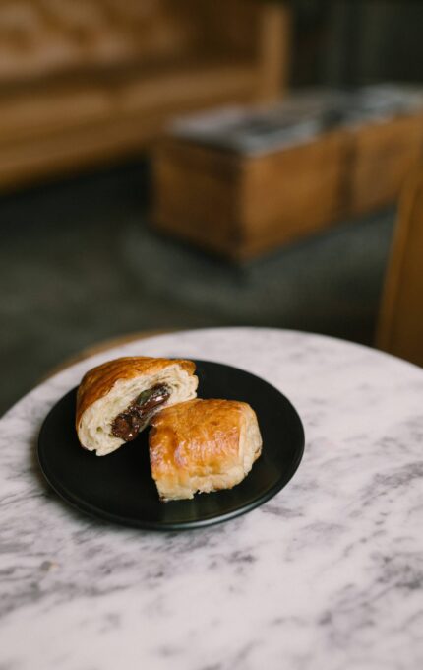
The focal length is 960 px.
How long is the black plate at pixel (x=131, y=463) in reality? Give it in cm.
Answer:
18.0
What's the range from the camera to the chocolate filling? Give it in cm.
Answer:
69.9
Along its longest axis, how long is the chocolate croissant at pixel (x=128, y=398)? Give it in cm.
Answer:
9.6
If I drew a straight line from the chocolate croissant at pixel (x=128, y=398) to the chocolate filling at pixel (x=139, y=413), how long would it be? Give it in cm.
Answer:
1.4
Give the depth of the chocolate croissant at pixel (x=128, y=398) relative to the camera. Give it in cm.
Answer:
69.4
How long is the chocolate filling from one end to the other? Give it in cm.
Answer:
5.2
